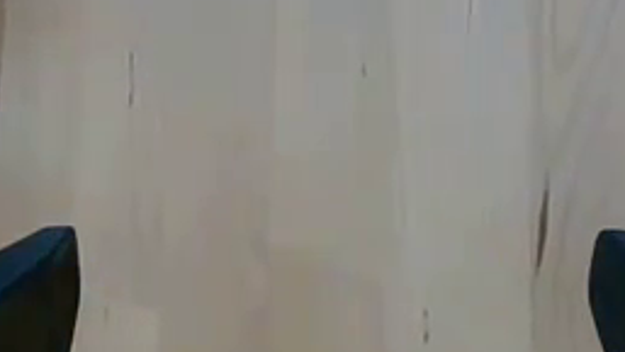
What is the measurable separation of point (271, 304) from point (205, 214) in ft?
0.144

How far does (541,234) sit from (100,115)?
0.601 feet

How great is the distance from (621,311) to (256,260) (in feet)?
0.688

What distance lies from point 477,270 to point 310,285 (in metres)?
0.061

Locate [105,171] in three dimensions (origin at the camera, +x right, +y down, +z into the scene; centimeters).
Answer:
(-8.8, -0.2, 33.0)

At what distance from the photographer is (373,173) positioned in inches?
11.33

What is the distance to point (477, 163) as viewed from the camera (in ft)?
0.901

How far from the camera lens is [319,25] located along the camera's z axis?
298 mm

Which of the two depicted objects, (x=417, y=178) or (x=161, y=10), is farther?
(x=161, y=10)

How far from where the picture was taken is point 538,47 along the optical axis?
26.9 cm

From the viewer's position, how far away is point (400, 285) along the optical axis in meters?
0.282

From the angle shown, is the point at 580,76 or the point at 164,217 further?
the point at 164,217

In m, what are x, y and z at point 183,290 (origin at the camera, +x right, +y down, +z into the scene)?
(-0.052, 0.045, 0.313)

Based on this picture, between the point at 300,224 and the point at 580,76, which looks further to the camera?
the point at 300,224

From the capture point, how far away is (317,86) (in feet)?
0.974

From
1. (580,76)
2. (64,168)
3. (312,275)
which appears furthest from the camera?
(64,168)

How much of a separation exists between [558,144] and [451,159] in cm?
3.5

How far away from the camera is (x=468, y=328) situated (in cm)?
27.3

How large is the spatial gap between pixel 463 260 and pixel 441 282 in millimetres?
11

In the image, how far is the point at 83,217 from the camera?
33.3cm

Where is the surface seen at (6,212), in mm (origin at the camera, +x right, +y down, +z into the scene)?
(-140, 17, 349)

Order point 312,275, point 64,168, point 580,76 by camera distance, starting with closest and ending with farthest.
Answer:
point 580,76, point 312,275, point 64,168

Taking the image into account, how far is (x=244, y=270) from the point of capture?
0.304 meters
